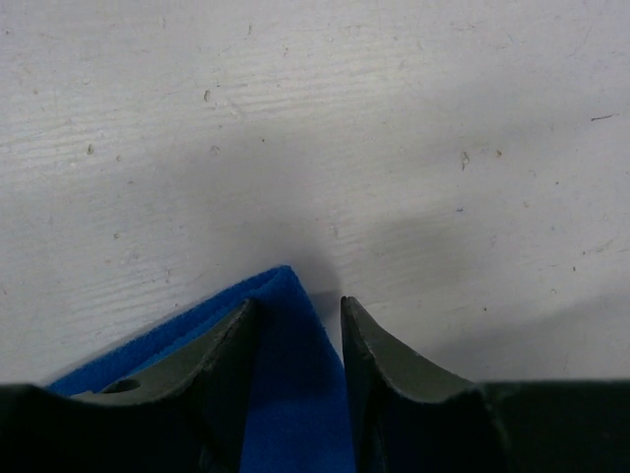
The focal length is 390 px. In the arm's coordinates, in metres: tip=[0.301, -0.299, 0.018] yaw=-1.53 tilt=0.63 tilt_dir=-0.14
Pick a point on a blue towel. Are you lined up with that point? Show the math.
Blue towel: pixel (298, 424)
Where the gripper would land if it went straight down: (299, 299)
Gap right in the picture ≈ 0.000 m
Gap up in the picture ≈ -0.055 m
Picture right, in the arm's axes = (cos(yaw), sin(yaw)) = (cos(-1.53), sin(-1.53)) = (0.041, -0.999)
Picture up, in the arm's axes = (-sin(yaw), cos(yaw)) = (0.999, 0.041)
Move = gap right × picture right + gap up × picture up = 0.000 × (0.041, -0.999) + (-0.055) × (0.999, 0.041) = (-0.055, -0.002) m
New position = tip + move = (0.301, -0.299) + (-0.055, -0.002) = (0.246, -0.301) m
Length of the move = √((-0.055)² + (-0.002)²) = 0.055 m
Lined up (within 0.02 m)? 0.055 ≥ 0.02, so no
